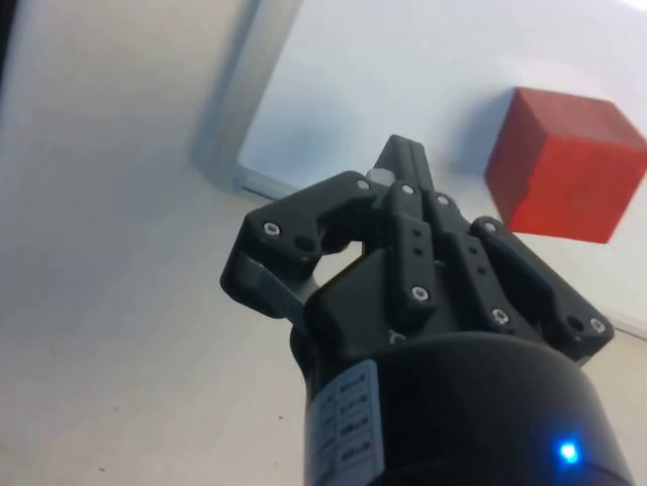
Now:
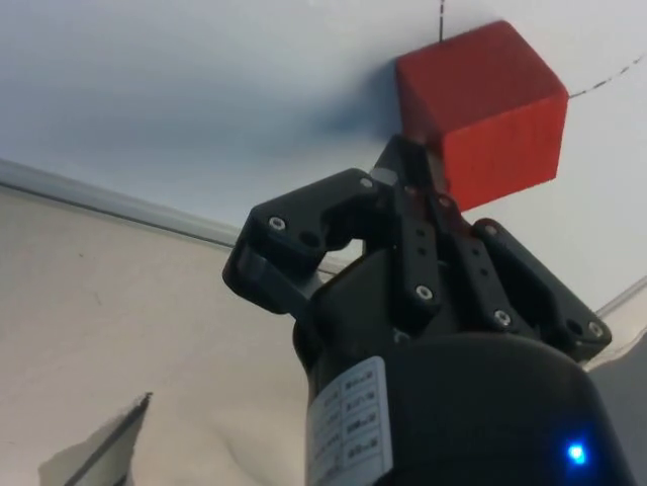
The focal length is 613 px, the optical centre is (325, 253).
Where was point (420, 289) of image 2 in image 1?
moved
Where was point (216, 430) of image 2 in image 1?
out of view
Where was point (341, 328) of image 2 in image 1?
moved
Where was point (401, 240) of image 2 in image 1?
moved
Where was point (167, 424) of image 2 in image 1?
out of view
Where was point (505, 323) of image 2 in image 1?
moved
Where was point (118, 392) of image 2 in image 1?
hidden
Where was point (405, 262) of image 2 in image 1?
moved
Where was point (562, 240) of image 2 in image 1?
out of view
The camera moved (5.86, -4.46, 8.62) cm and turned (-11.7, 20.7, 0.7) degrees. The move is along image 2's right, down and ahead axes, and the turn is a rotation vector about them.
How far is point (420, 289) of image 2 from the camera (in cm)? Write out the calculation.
Match in image 1: it moved, so can't triangulate
Estimated depth: about 14.5 cm
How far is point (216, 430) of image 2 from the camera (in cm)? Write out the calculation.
Match in image 1: out of view, so can't triangulate
Estimated depth: about 48.5 cm
